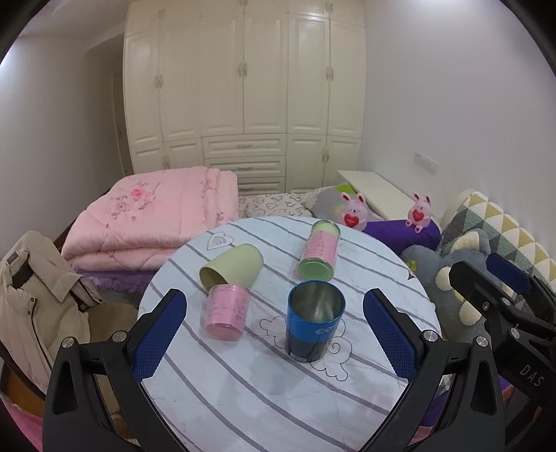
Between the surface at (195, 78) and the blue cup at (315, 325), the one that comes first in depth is the blue cup at (315, 325).
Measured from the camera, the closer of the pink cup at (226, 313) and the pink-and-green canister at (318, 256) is the pink cup.
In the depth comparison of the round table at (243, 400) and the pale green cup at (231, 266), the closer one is the round table.
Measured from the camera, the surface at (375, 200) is 126.8 cm away.
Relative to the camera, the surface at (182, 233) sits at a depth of 85.1 cm.
